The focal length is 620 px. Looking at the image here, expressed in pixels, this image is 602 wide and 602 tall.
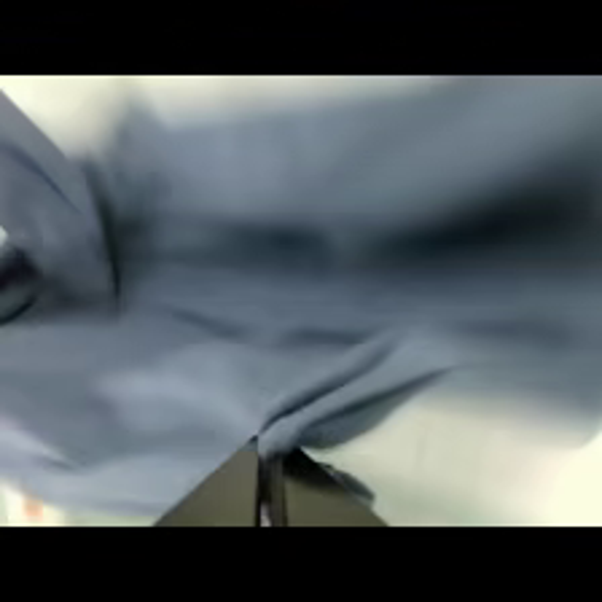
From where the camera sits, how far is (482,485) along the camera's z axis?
31.3 cm

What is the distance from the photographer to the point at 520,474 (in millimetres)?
300

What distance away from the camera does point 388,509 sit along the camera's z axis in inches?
13.63

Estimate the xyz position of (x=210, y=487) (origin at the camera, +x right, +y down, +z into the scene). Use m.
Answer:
(-0.012, 0.037, 0.150)

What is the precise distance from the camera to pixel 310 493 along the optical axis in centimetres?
14.8

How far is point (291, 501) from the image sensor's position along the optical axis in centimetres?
14.6

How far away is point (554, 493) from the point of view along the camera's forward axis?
11.46 inches

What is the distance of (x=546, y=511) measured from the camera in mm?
296

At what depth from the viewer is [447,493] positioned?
12.74 inches

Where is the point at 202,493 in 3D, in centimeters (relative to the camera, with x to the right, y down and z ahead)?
(-1.4, 3.8, 14.7)

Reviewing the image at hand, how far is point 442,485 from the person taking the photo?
1.064ft

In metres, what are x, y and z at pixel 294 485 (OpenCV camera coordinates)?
(0.008, 0.038, 0.153)
